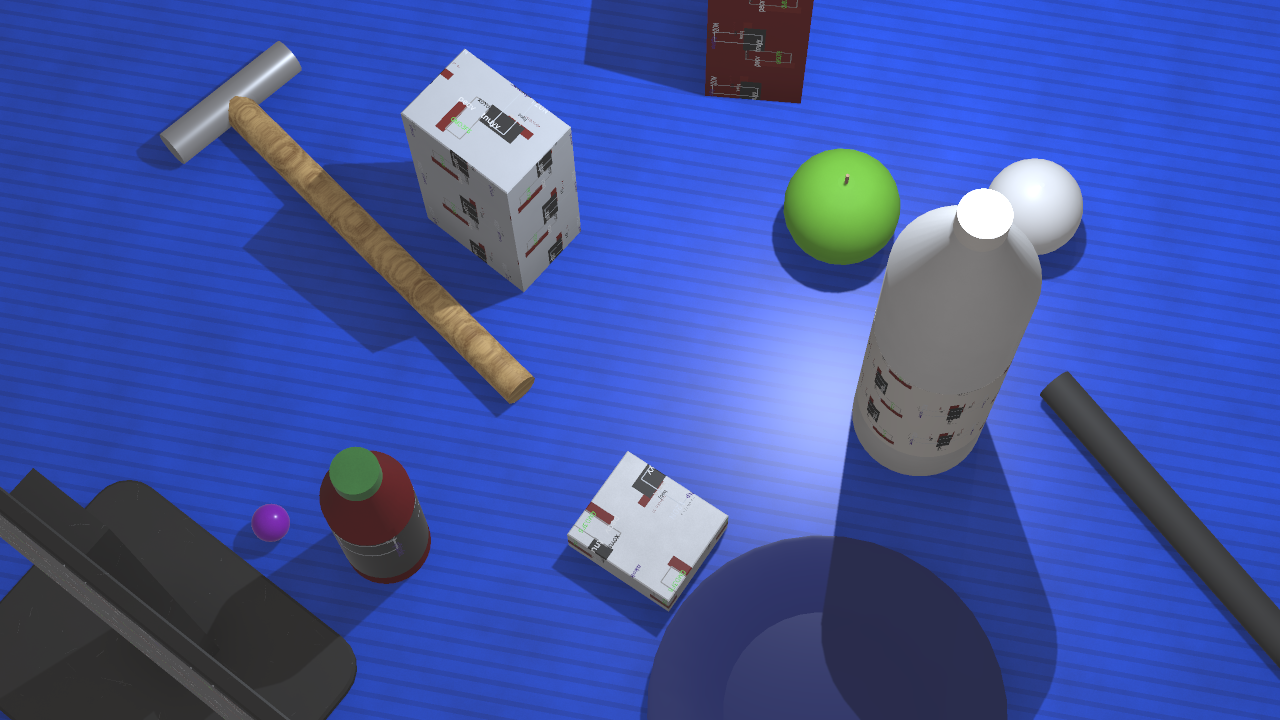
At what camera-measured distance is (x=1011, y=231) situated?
3.534 feet

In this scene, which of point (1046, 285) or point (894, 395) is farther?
point (1046, 285)

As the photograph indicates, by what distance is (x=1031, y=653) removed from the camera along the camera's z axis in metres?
1.269

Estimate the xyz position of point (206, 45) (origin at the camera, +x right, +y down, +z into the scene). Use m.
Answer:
(-0.321, -0.233, 1.446)

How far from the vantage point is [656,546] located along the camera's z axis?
1.271 m

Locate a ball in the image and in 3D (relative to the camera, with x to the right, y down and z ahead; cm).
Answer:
(270, 522), at (-24.3, 10.7, 128.3)

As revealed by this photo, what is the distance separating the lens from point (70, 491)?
51.93 inches

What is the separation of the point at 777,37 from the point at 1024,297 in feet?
1.086

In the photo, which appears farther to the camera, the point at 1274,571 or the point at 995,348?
the point at 1274,571

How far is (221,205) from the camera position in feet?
4.584

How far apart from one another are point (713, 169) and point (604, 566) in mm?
306

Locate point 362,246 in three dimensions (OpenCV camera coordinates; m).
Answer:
(-0.193, -0.079, 1.360)

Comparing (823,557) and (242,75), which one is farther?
(242,75)

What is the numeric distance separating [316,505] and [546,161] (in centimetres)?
28.2

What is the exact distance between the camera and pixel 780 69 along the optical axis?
137.8cm

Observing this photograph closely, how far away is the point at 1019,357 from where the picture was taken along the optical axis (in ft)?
4.413

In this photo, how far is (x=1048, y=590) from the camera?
1.284 m

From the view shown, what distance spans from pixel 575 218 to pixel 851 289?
7.83 inches
